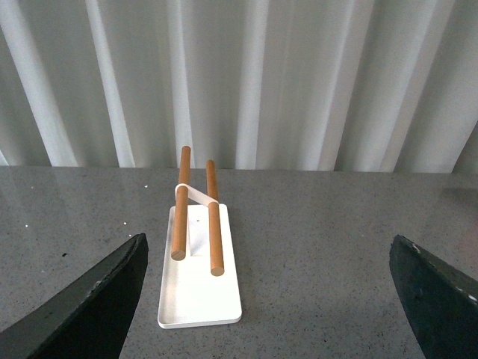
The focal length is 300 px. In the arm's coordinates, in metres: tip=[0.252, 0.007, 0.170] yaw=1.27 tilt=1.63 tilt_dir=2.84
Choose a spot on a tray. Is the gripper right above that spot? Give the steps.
Tray: pixel (201, 298)
Going straight down, the gripper lands: below the image
Gap right in the image ~ -0.053 m
Gap up in the image ~ 0.215 m
Image right, in the arm's axes = (cos(yaw), sin(yaw)) = (cos(1.27), sin(1.27)) = (0.296, 0.955)
Image up, in the arm's axes = (-sin(yaw), cos(yaw)) = (-0.955, 0.296)
Move = gap right * image right + gap up * image up = -0.053 * (0.296, 0.955) + 0.215 * (-0.955, 0.296) = (-0.221, 0.013) m
Target = tip + move = (0.252, 0.007) + (-0.221, 0.013) = (0.031, 0.020) m
Length of the move = sqrt((-0.221)**2 + 0.013**2) = 0.221 m
Lined up (within 0.02 m)? 0.221 >= 0.02, so no
